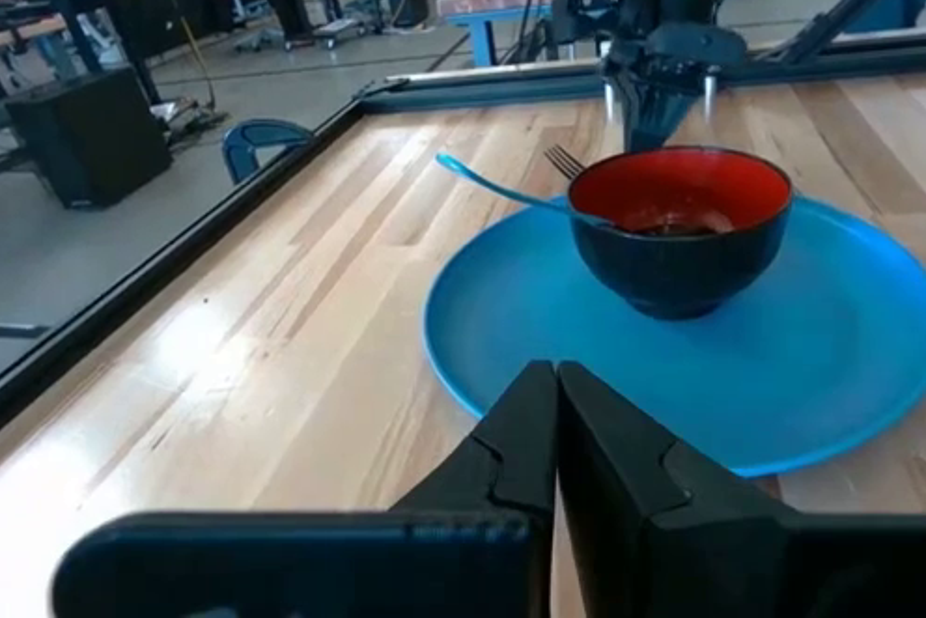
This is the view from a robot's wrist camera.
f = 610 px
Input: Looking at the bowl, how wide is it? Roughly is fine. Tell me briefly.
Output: About 9 cm, judging by the image.
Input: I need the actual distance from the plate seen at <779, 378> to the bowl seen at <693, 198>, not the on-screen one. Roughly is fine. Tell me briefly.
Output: 12 cm or so.
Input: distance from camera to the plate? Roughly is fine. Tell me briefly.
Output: It's roughly 27 cm from the lens.
